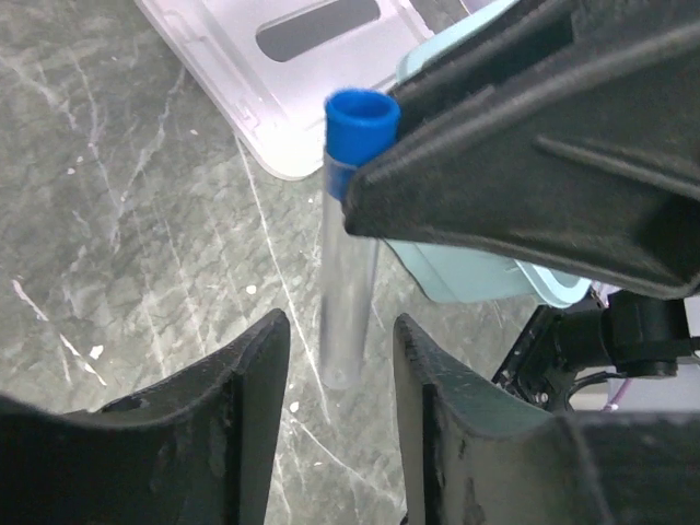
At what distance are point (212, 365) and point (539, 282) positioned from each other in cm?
27.7

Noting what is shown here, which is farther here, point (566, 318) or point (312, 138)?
point (566, 318)

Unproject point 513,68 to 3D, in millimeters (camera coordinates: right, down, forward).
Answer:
(31, -37, 89)

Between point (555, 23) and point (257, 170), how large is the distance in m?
0.329

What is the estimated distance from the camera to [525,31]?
0.087 meters

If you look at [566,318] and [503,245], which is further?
[566,318]

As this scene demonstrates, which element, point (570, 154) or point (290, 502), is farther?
point (290, 502)

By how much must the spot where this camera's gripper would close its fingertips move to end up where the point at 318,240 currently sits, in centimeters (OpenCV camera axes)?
(-2.4, -3.8, 25.9)

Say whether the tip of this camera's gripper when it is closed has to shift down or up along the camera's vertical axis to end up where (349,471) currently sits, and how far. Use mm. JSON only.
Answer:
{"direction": "down", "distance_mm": 145}

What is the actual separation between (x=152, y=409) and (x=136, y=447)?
27mm

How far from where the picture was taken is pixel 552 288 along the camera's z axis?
0.325m

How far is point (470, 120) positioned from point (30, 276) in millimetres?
304

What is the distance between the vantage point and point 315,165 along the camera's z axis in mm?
409

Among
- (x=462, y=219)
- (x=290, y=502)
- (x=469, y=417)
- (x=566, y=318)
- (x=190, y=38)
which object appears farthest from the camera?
(x=566, y=318)

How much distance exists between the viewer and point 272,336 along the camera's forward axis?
11.8 cm

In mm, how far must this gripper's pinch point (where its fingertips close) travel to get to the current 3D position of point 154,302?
219

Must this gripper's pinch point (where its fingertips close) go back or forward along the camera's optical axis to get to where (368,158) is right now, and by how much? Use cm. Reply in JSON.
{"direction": "back", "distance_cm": 6.5}

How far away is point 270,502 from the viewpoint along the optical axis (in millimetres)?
331

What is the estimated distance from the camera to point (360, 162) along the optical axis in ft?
0.278

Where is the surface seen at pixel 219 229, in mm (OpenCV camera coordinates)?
(-99, -25, 362)

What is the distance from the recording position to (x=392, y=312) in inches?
16.87

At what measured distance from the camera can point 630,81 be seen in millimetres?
79

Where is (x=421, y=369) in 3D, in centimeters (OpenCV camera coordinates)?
(1.5, 2.2, 9.7)

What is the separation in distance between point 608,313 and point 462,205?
464 mm

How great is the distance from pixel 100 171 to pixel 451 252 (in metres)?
0.266

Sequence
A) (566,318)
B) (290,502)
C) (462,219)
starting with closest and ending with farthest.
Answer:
(462,219), (290,502), (566,318)

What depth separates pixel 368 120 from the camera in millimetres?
82
